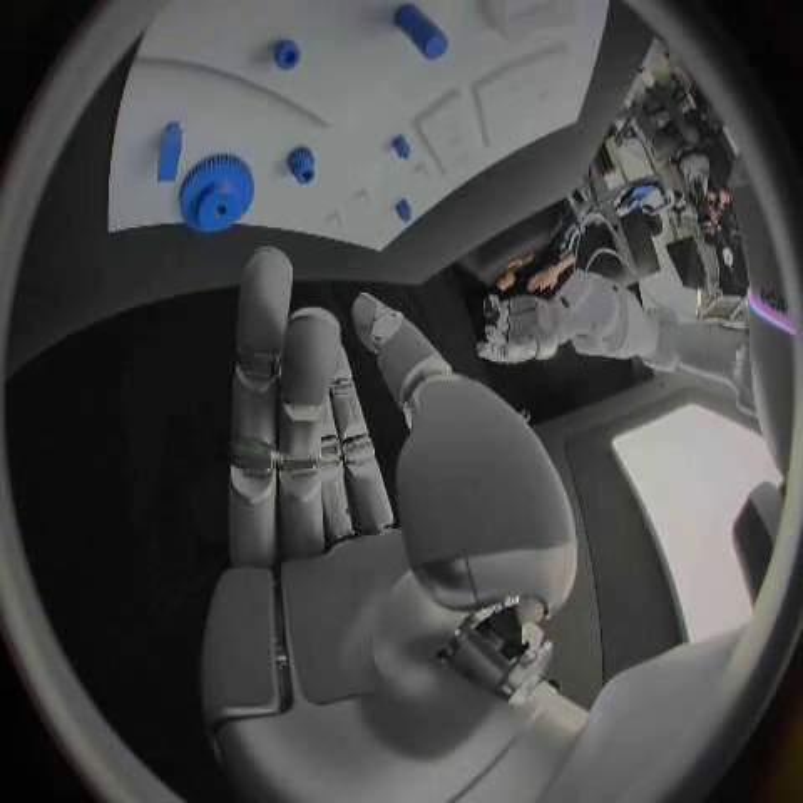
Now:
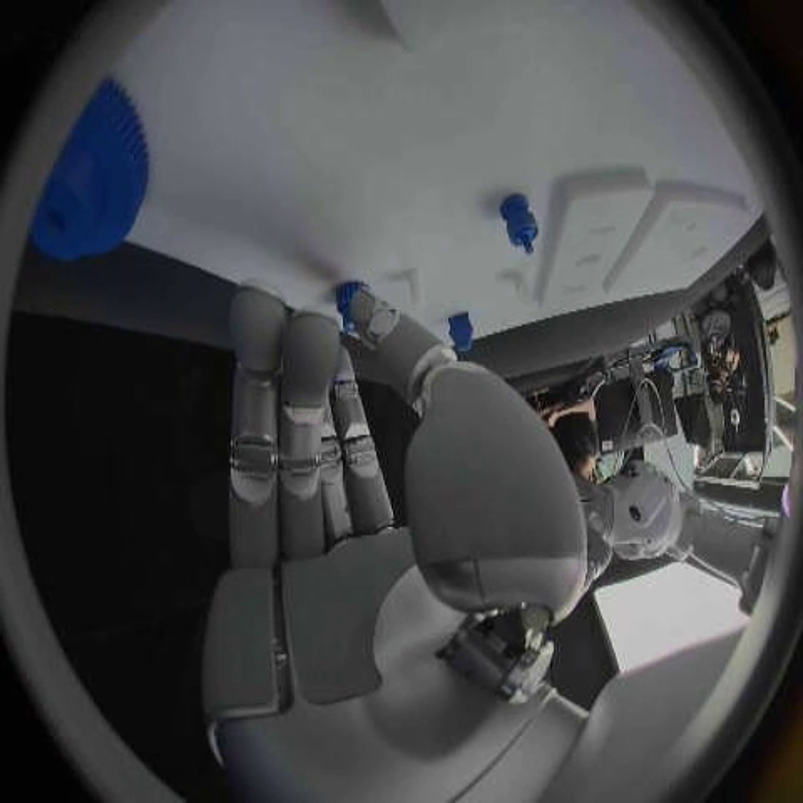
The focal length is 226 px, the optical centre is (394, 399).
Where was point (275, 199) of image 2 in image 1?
[301, 185]
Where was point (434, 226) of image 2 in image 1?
[367, 168]
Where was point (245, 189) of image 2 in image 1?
[289, 185]
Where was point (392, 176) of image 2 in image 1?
[344, 159]
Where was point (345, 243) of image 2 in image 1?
[331, 191]
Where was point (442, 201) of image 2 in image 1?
[366, 157]
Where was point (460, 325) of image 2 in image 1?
[403, 208]
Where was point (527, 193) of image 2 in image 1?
[402, 135]
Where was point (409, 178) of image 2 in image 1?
[350, 157]
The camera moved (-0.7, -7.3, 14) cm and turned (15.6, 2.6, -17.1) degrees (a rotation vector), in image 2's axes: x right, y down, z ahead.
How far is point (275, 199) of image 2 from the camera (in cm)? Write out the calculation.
Match in image 1: (301, 185)
Lens distortion: too large to triangulate
Depth by eye ≈ 6.7 cm
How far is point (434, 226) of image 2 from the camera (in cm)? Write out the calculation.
Match in image 1: (367, 168)
Lens distortion: too large to triangulate
Depth by eye ≈ 9.6 cm
